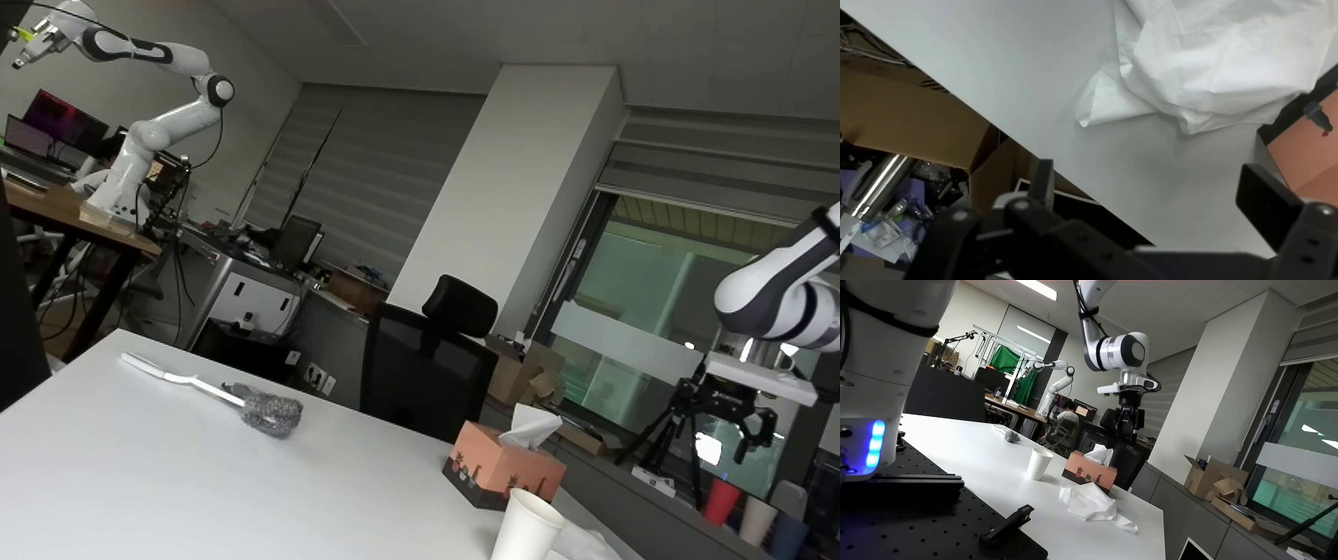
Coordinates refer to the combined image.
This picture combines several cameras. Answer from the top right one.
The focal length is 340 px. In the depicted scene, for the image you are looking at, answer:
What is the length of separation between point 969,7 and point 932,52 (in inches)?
3.38

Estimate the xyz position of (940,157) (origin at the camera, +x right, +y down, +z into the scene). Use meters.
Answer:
(-0.392, 0.045, 0.901)

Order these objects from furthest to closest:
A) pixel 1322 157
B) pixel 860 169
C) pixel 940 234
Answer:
pixel 860 169 → pixel 1322 157 → pixel 940 234

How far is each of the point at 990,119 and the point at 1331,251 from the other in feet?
1.526

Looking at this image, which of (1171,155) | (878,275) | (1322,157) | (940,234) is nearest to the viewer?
(940,234)

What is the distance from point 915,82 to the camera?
1.192 m

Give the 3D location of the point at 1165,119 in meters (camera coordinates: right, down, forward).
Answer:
(0.105, -0.028, 0.481)

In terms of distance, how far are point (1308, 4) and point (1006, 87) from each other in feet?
1.210

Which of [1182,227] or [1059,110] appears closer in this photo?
[1059,110]

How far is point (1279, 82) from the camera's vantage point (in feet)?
1.269

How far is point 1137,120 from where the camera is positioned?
485 mm

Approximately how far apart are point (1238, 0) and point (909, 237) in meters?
1.107

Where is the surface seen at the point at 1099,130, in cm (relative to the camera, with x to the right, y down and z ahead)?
(1.4, -1.4, 50.0)

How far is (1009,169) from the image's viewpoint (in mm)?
1164

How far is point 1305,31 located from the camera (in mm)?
387

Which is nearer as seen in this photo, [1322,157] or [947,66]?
[1322,157]

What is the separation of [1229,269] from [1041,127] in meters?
0.430

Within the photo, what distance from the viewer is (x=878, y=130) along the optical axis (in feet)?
3.019

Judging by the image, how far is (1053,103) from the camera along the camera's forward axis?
18.86 inches

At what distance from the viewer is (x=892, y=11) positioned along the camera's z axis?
16.63 inches

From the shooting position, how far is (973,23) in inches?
16.61

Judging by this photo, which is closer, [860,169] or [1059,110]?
[1059,110]

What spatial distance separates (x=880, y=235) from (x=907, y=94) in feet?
1.469
